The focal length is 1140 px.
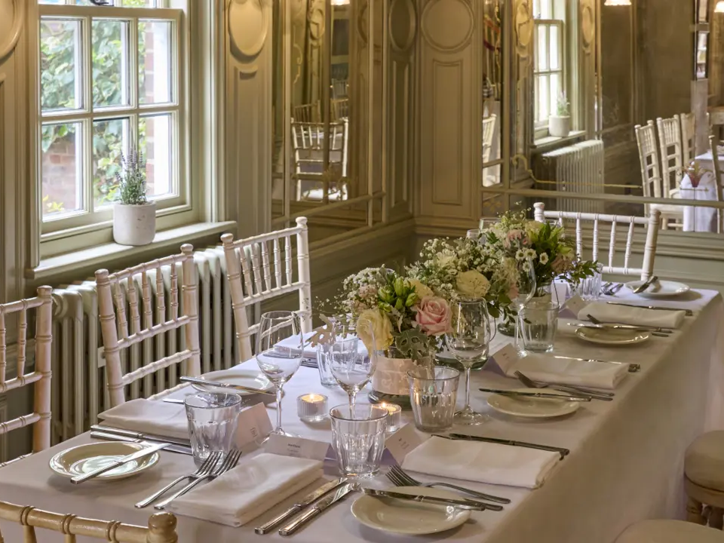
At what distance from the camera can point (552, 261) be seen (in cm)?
291

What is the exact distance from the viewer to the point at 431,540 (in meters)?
1.73

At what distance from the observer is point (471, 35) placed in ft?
17.3

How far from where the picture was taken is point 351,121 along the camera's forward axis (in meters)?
4.93

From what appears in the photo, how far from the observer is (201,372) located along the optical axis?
3992 millimetres

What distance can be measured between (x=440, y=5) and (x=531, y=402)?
3266mm

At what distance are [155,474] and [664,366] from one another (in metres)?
1.39

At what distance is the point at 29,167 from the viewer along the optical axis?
3.31 meters

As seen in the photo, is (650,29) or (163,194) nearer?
(163,194)

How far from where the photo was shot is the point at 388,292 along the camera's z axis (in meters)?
2.37

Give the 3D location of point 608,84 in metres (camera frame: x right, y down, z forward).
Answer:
(1.12, -0.85, 5.15)

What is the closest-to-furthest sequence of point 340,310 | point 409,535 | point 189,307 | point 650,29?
point 409,535 < point 340,310 < point 189,307 < point 650,29

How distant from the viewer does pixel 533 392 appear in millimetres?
2451

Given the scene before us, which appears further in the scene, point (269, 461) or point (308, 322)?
point (308, 322)

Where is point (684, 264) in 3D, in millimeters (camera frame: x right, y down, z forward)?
(1431, -32, 5047)

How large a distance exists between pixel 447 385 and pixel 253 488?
1.65ft

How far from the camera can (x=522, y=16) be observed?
521 cm

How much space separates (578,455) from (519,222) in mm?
953

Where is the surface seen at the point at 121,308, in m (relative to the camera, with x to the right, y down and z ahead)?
(-0.59, 0.09, 2.79)

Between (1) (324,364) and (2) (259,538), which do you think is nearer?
(2) (259,538)

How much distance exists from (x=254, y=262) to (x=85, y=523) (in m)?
2.10

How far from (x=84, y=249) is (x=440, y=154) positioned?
2.22 m

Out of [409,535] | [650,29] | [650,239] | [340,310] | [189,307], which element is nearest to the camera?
[409,535]
